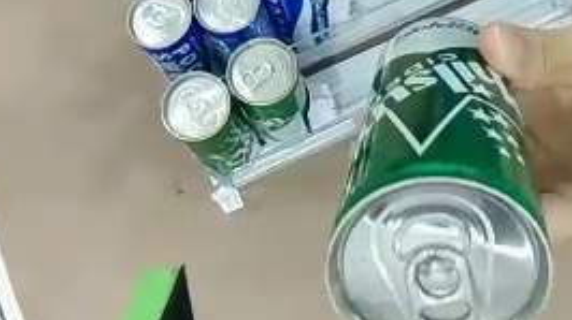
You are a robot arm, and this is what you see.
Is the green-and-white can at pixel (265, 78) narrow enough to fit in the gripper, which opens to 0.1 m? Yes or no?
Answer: yes
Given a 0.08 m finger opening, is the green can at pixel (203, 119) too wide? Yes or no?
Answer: no
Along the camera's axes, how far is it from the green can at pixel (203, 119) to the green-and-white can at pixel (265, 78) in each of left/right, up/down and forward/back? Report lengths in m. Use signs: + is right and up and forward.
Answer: 0.044, 0.029, 0.010
